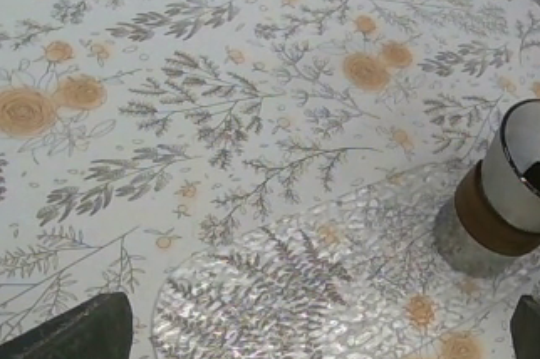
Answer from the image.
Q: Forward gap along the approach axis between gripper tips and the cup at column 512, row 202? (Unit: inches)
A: The cup at column 512, row 202: 7.2 in.
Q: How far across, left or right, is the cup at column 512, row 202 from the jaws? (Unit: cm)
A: Roughly 10.9 cm to the right for the cup at column 512, row 202.
